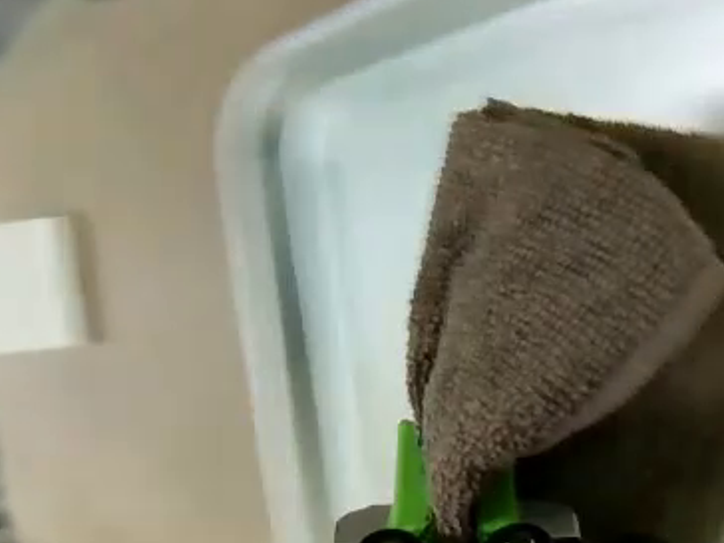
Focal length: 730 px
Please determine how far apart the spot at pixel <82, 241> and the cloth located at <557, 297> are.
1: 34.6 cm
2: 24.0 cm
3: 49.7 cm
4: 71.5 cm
3
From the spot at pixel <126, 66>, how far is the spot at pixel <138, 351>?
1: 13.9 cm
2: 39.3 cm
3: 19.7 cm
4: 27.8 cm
3
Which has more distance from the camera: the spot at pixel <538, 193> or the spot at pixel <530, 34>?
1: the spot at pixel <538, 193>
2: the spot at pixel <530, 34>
2
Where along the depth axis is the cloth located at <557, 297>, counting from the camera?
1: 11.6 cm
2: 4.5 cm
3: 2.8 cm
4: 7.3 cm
1
